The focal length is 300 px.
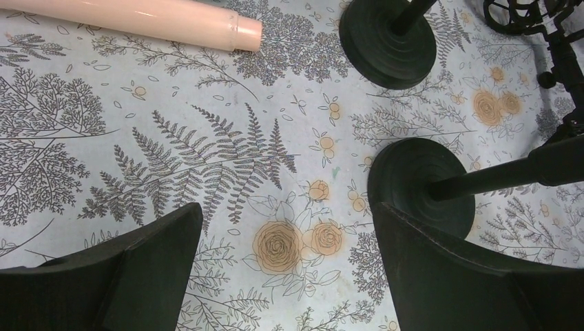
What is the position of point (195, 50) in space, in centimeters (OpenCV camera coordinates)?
(-8.2, -9.9, 24.6)

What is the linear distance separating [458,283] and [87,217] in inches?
8.47

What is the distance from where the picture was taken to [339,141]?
267 mm

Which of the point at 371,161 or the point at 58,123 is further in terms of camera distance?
the point at 371,161

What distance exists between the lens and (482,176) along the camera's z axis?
21.2 centimetres

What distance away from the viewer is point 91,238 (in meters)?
0.192

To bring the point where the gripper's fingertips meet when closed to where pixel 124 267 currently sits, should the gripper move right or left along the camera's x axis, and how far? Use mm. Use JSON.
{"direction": "left", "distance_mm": 44}

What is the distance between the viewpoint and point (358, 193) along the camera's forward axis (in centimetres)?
26.0

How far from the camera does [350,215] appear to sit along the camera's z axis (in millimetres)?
252

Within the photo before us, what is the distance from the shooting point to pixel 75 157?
20.1 centimetres

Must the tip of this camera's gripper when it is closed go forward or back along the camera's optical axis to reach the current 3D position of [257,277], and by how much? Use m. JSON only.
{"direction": "forward", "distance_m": 0.069}

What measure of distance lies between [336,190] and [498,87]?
0.260m

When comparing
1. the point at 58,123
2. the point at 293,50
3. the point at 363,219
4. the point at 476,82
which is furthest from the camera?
the point at 476,82

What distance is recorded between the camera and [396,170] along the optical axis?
262mm

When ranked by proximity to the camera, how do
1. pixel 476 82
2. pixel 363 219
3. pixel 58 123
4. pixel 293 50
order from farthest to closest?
1. pixel 476 82
2. pixel 293 50
3. pixel 363 219
4. pixel 58 123

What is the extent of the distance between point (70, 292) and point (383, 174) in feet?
0.774

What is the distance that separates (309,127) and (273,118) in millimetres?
33

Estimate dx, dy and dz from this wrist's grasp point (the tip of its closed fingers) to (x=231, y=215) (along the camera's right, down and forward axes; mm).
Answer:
(-45, 16, 74)

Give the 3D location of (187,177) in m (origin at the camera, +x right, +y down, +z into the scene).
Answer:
(-0.079, 0.007, 0.220)

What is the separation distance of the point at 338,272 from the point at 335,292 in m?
0.015

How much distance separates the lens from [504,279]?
0.059 m

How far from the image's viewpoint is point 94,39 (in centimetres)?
22.3

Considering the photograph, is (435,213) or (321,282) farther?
(435,213)

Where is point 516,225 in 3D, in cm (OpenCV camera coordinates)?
(23.4, 6.0, 30.7)

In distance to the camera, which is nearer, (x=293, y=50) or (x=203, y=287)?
(x=203, y=287)

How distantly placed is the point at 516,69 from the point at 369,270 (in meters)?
0.330

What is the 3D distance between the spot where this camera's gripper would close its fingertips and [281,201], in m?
0.089
